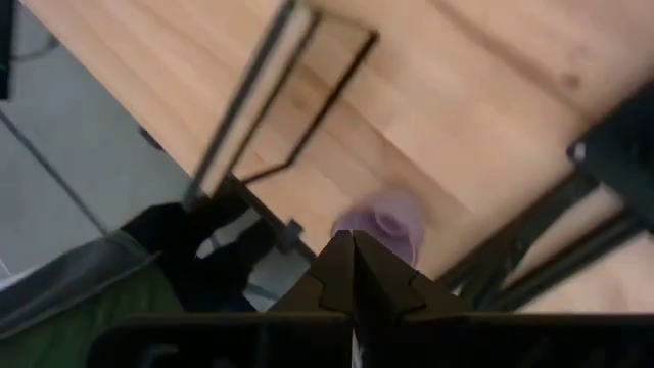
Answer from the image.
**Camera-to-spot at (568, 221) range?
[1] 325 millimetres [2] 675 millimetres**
[1] 325 millimetres

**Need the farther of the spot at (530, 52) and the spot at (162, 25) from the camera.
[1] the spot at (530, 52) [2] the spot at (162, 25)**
[2] the spot at (162, 25)

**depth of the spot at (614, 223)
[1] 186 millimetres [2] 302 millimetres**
[2] 302 millimetres

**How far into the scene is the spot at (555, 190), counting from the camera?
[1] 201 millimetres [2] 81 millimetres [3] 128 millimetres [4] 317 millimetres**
[4] 317 millimetres

